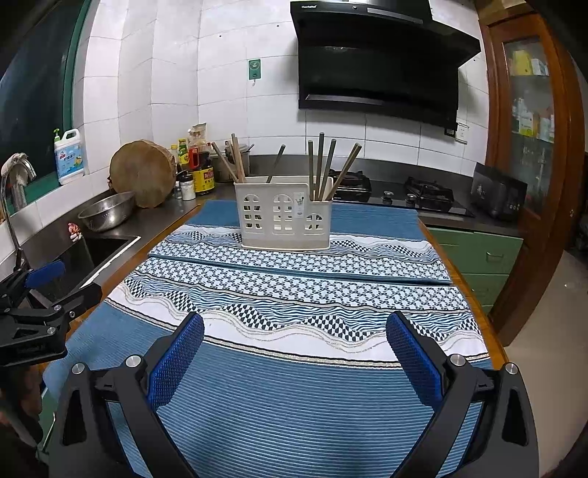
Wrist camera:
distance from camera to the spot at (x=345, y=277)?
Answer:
About 398 millimetres
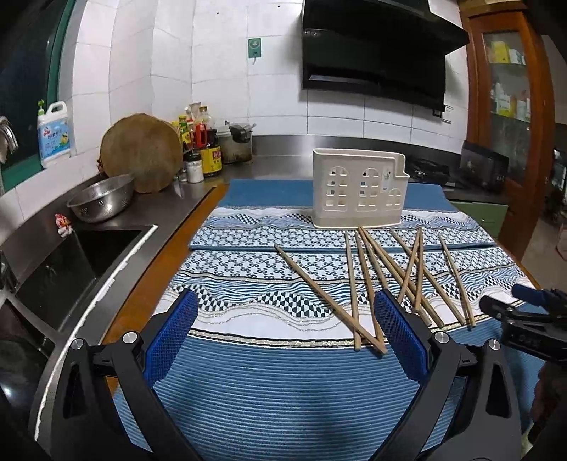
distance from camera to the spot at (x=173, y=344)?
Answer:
About 76 millimetres
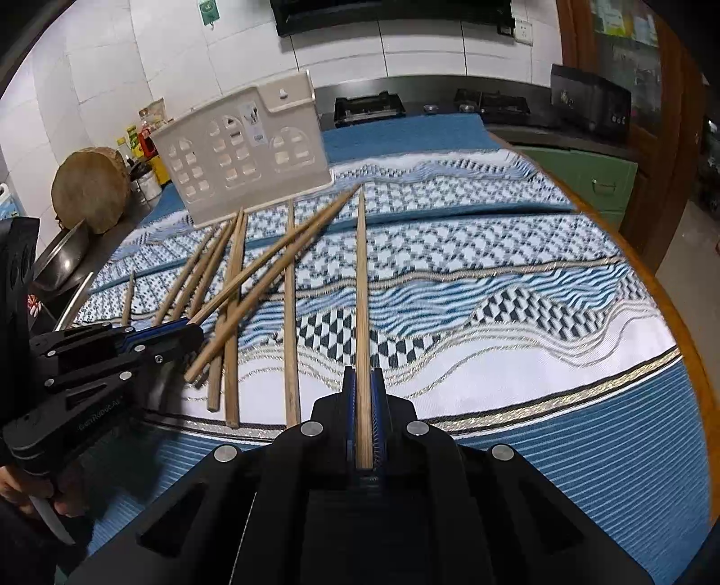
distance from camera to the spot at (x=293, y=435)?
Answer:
About 76 millimetres
